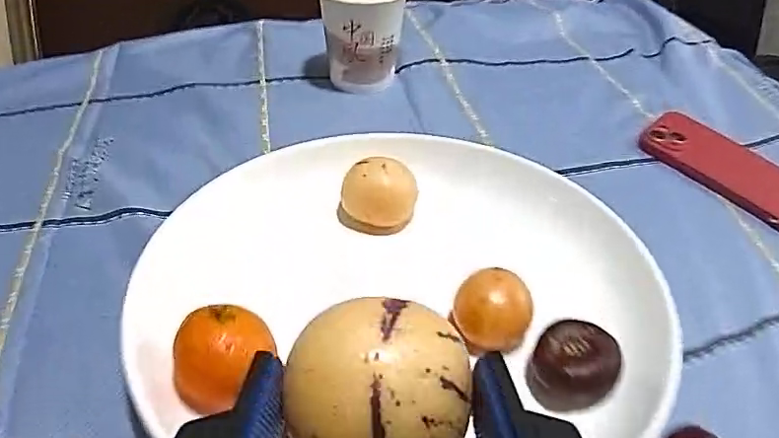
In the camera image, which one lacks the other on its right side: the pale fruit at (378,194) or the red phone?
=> the red phone
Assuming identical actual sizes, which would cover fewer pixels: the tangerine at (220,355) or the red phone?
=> the red phone
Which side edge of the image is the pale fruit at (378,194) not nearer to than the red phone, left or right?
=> right
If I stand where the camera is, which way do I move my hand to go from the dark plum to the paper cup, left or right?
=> left
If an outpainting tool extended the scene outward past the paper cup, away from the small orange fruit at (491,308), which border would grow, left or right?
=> left
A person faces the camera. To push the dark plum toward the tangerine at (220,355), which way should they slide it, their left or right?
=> right
